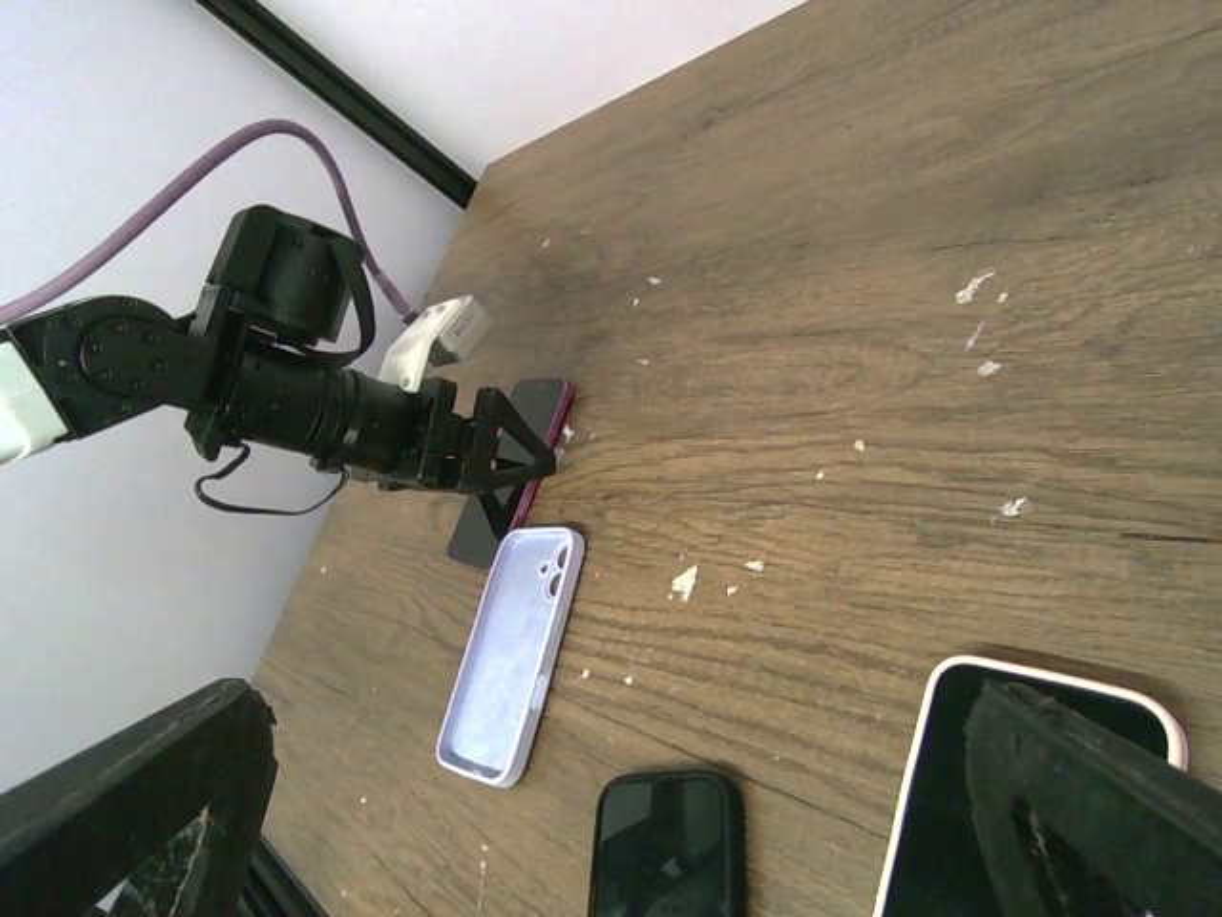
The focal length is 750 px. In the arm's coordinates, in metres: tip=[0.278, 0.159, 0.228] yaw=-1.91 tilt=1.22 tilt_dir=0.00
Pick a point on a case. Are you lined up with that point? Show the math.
Case: pixel (493, 711)
Where the gripper would land, going straight down: (1097, 897)
Error right in the image ≈ -0.284 m
Error up in the image ≈ 0.117 m
Image right, in the arm's axes = (cos(yaw), sin(yaw)) = (cos(-1.91), sin(-1.91)) = (-0.333, -0.943)
Image up, in the arm's axes = (-sin(yaw), cos(yaw)) = (0.943, -0.333)
Move = error right × image right + error up × image up = -0.284 × (-0.333, -0.943) + 0.117 × (0.943, -0.333) = (0.205, 0.229) m
New position = tip + move = (0.278, 0.159) + (0.205, 0.229) = (0.483, 0.388) m
Distance to move = √(0.205² + 0.229²) = 0.307 m
Lined up (within 0.02 m)? 0.307 ≥ 0.02, so no
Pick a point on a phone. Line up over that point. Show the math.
Phone: pixel (669, 830)
Where the gripper would land, going straight down: (1097, 897)
Error right in the image ≈ -0.153 m
Error up in the image ≈ 0.036 m
Image right, in the arm's axes = (cos(yaw), sin(yaw)) = (cos(-1.91), sin(-1.91)) = (-0.333, -0.943)
Image up, in the arm's axes = (-sin(yaw), cos(yaw)) = (0.943, -0.333)
Move = error right × image right + error up × image up = -0.153 × (-0.333, -0.943) + 0.036 × (0.943, -0.333) = (0.085, 0.132) m
New position = tip + move = (0.278, 0.159) + (0.085, 0.132) = (0.363, 0.291) m
Distance to move = √(0.085² + 0.132²) = 0.157 m
Lined up to begin with (within 0.02 m)? 0.157 ≥ 0.02, so no
